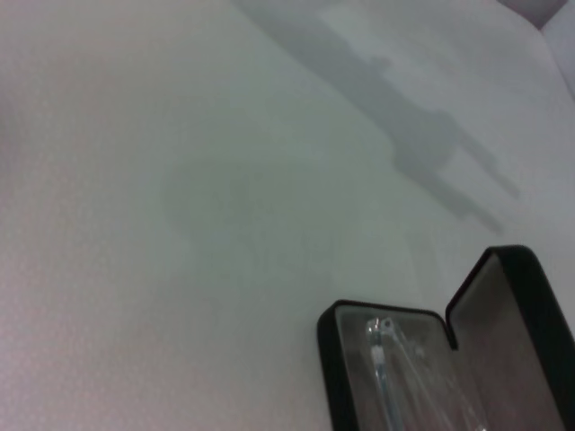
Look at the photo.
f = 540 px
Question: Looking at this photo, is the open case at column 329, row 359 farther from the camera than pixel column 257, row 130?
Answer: no

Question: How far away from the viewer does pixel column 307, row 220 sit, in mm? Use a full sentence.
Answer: Pixel column 307, row 220 lies at roughly 277 millimetres from the camera.

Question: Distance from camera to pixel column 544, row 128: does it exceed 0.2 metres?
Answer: yes

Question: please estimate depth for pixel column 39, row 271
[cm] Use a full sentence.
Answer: The camera sees pixel column 39, row 271 at a depth of 19.5 centimetres.

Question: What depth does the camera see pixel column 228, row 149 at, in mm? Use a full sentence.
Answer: Pixel column 228, row 149 appears at a camera distance of 275 millimetres.

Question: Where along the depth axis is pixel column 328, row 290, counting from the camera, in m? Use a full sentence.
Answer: From where the picture was taken, pixel column 328, row 290 is about 0.259 metres away.

